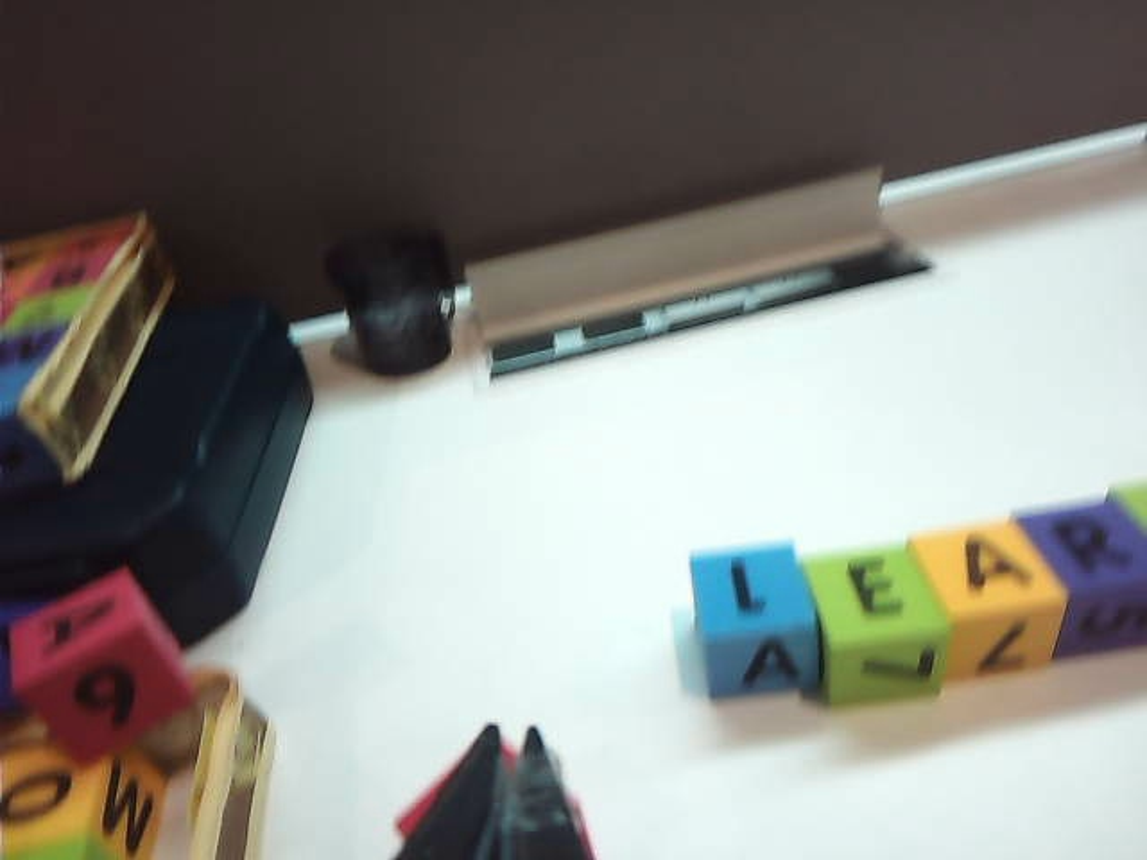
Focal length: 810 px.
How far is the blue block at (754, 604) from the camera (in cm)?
36.0
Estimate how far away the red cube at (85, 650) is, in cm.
36.3
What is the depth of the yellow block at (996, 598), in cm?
35.5
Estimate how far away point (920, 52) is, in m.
0.68
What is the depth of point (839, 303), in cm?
65.0
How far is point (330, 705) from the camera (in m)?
0.42
